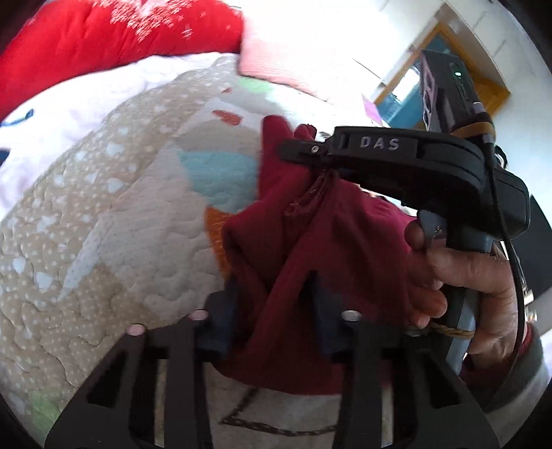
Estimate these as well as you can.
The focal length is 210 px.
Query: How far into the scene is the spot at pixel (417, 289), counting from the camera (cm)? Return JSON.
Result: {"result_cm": 10}
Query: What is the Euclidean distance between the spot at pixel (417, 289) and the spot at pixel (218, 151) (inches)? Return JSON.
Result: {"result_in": 9}
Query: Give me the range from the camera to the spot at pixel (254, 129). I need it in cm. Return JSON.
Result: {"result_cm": 27}
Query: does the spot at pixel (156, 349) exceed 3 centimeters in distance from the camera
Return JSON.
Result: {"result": true}
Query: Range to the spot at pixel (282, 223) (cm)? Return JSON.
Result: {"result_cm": 13}
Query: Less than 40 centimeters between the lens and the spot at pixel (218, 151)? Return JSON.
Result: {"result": true}
